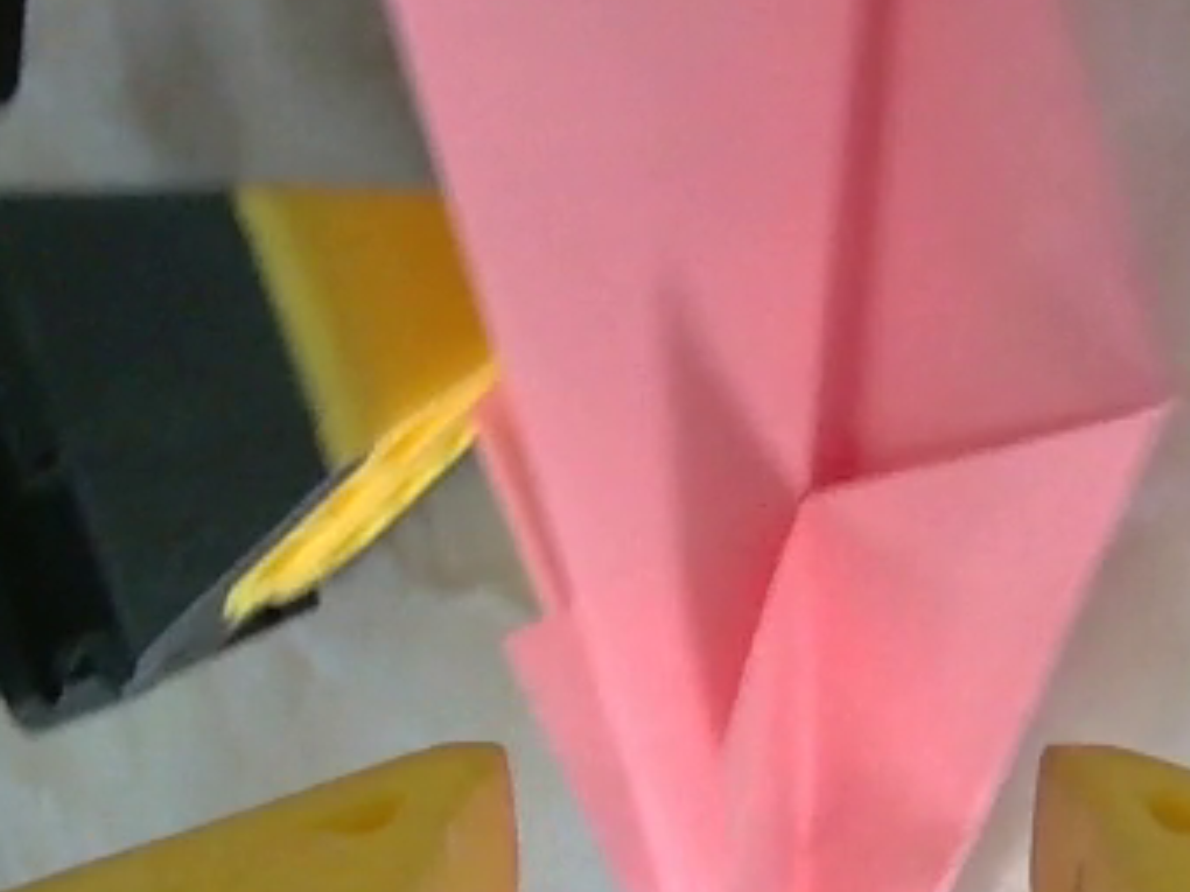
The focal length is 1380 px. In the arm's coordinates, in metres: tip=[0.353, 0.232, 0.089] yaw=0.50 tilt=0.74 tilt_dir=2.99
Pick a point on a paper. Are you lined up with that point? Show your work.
Paper: pixel (817, 428)
Where the gripper would land if it went straight down: (1169, 588)
Gap right in the image: about -0.032 m
Gap up in the image: about 0.019 m
Image right, in the arm's axes = (cos(yaw), sin(yaw)) = (cos(0.50), sin(0.50)) = (0.878, 0.479)
Image up, in the arm's axes = (-sin(yaw), cos(yaw)) = (-0.479, 0.878)
Move = gap right * image right + gap up * image up = -0.032 * (0.878, 0.479) + 0.019 * (-0.479, 0.878) = (-0.037, 0.001) m
Target = tip + move = (0.353, 0.232) + (-0.037, 0.001) = (0.316, 0.233) m
Distance to move = sqrt((-0.037)^2 + 0.001^2) = 0.037 m
Lined up (within 0.02 m)? 0.037 >= 0.02, so no
